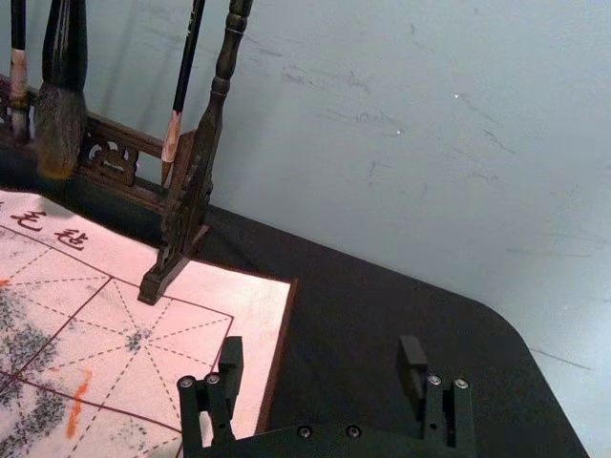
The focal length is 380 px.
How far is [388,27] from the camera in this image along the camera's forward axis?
1.129ft

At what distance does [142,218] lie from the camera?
368 mm

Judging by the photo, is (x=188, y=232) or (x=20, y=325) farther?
(x=188, y=232)

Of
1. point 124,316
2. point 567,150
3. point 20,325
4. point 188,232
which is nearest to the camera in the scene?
point 20,325

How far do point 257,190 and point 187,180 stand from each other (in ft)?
0.521

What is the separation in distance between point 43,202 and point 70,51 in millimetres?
148

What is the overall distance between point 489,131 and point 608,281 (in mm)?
244

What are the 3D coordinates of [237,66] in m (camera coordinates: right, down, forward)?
(-0.065, -0.162, 0.371)

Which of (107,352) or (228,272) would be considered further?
(228,272)

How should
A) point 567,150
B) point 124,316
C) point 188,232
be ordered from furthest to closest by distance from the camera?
1. point 567,150
2. point 188,232
3. point 124,316

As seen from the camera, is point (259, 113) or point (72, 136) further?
point (259, 113)

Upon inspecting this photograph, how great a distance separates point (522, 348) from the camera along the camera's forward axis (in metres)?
0.407

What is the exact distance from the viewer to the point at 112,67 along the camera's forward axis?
38.6 cm

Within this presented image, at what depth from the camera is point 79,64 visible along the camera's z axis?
249 millimetres

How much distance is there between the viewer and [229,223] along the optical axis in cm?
41.3

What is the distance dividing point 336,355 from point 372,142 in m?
0.217

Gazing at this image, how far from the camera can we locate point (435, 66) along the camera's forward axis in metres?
0.355

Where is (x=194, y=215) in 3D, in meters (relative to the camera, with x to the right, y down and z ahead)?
(-0.087, -0.011, 0.299)

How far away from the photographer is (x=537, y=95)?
0.359 meters

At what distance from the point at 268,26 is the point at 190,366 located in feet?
1.001

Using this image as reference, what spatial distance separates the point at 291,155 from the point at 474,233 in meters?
0.225

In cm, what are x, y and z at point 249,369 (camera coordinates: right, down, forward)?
(-3.8, 10.0, 26.5)

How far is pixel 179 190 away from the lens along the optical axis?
0.937 feet
